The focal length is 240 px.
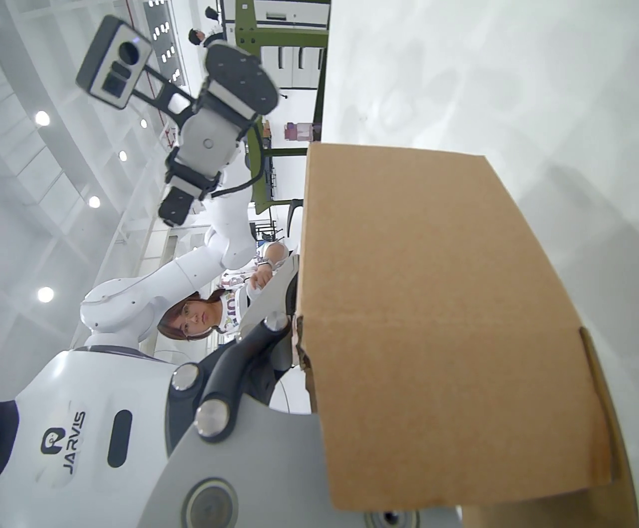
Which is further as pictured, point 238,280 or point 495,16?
point 238,280

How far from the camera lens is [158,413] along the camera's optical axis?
0.339 meters

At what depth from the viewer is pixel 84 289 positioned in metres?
4.176

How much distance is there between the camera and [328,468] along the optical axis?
4.6cm

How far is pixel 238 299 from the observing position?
94.9 centimetres

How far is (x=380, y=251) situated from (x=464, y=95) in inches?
7.22

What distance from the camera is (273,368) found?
8.1 cm

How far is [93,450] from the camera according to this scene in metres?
0.269

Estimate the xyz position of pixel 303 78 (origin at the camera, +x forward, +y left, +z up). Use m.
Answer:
(1.442, 0.044, 1.071)

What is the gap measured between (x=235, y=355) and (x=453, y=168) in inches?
4.37

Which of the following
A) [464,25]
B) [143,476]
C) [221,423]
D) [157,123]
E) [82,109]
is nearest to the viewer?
[221,423]

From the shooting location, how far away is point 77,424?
27.5 centimetres

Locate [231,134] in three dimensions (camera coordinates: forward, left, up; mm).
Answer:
(215, 72, 107)

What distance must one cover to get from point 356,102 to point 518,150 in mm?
274

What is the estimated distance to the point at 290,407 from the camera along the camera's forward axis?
43.5cm

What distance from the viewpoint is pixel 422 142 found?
22.5 centimetres

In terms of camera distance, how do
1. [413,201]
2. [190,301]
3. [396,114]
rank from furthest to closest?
[190,301], [396,114], [413,201]

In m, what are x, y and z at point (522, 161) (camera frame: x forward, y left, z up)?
(0.138, -0.132, 0.055)

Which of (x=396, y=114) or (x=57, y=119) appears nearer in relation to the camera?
(x=396, y=114)

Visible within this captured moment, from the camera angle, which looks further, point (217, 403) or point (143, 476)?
point (143, 476)

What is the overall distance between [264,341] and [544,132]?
7.20 inches

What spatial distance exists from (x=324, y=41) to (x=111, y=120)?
6.676 meters

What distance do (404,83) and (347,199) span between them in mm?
234
